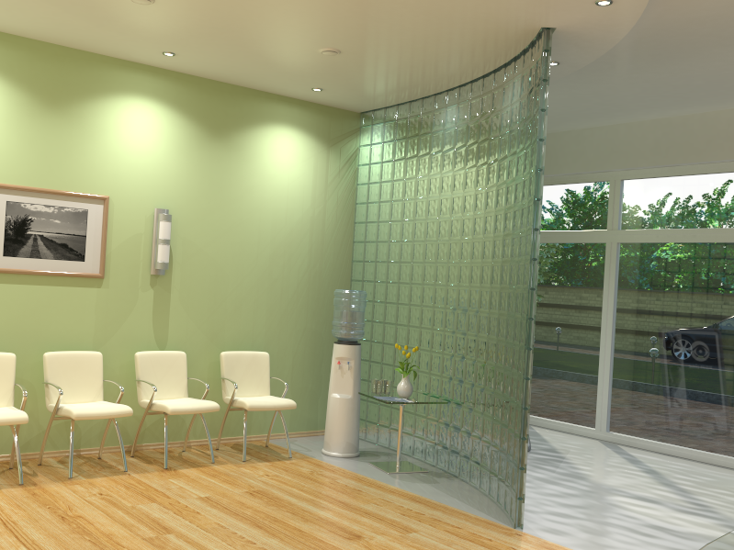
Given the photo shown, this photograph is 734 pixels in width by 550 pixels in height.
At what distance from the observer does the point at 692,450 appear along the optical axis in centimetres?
833

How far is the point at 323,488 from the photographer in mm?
6181

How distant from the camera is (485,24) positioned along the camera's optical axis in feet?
18.0

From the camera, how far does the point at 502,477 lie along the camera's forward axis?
591cm

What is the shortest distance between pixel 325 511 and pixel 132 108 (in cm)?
376

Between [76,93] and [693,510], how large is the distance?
587 cm

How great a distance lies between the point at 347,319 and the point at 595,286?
3.42 m

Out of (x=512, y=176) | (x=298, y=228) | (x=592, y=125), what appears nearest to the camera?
(x=512, y=176)

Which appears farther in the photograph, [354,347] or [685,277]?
[685,277]

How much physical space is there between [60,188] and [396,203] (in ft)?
10.2

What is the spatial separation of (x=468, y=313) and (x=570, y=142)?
3.65 metres

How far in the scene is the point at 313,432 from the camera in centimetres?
823

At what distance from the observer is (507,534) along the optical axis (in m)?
5.31

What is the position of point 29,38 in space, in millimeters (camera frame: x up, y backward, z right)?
(1874, -6362, -2666)

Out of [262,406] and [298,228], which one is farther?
[298,228]

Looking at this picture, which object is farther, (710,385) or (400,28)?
(710,385)

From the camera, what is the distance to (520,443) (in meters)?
5.46

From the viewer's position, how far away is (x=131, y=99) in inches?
272

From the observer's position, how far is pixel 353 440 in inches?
289

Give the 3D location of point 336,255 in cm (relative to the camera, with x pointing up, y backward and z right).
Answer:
(20, -837, -31)

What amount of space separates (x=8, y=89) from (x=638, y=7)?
15.2 feet

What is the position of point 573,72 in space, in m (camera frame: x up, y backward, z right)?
(1.61, -6.54, 1.64)

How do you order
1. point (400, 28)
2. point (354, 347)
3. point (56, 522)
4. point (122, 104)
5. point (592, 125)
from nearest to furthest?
1. point (56, 522)
2. point (400, 28)
3. point (122, 104)
4. point (354, 347)
5. point (592, 125)
